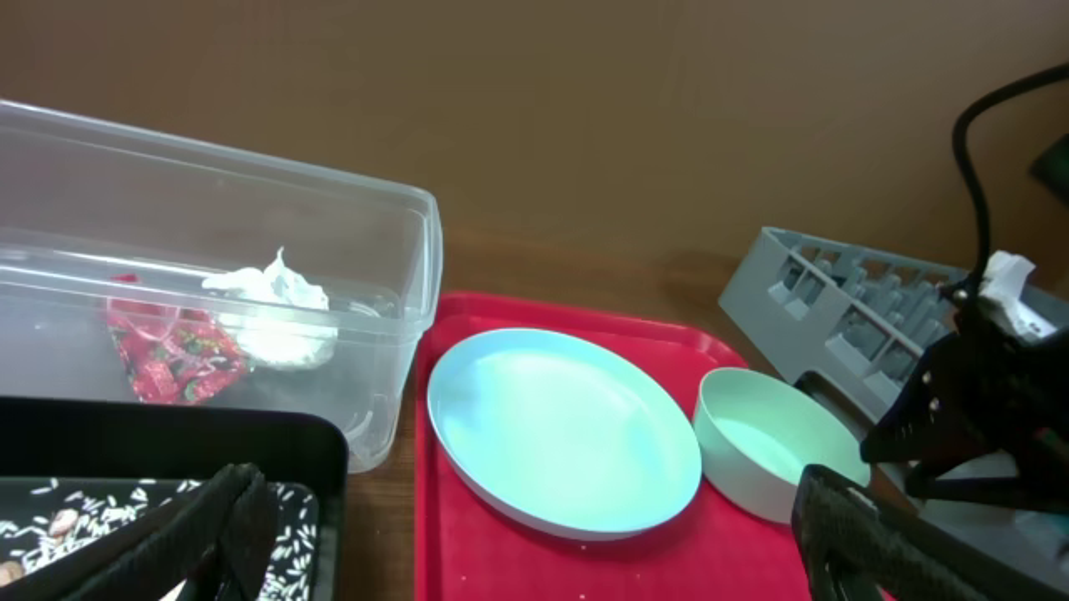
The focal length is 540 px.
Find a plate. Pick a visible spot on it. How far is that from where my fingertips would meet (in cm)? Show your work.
Where the fingertips would meet: pixel (530, 493), depth ≈ 9.5 cm
Plate: pixel (565, 434), depth ≈ 36.8 cm
Ahead = object depth - fingertip depth = 36.8 - 9.5 = 27.3 cm
Right of the fingertips ≈ 2.1 cm
Down from the fingertips ≈ 5.7 cm
Straight-line distance = sqrt(ahead^2 + right^2 + down^2) = sqrt(27.3^2 + 2.1^2 + 5.7^2) = 28.0 cm
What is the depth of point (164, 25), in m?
0.472
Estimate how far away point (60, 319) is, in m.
0.222
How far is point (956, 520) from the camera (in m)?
0.372
